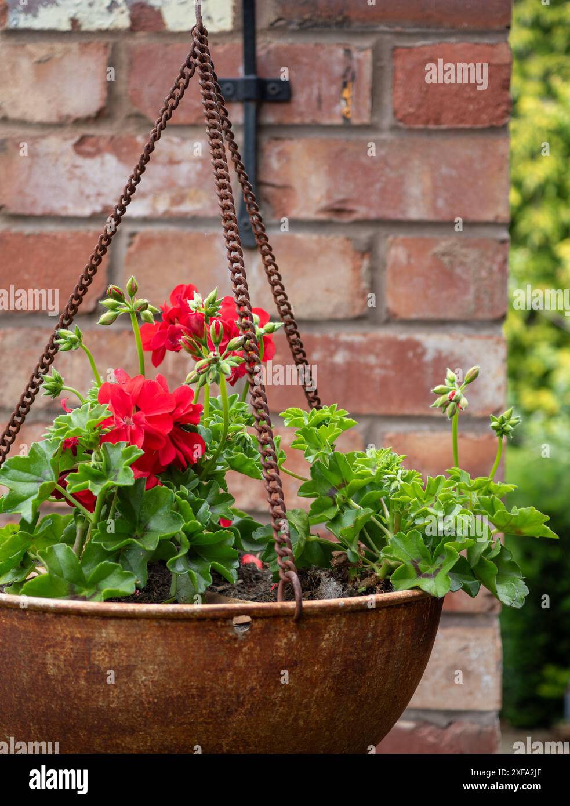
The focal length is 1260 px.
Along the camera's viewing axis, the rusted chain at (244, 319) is 86.0 centimetres out.
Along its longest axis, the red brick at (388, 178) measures 24.7 centimetres.
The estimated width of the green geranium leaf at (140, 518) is 6.0 centimetres.
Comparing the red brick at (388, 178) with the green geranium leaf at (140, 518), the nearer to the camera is the green geranium leaf.
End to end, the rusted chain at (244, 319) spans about 41.1 centimetres.
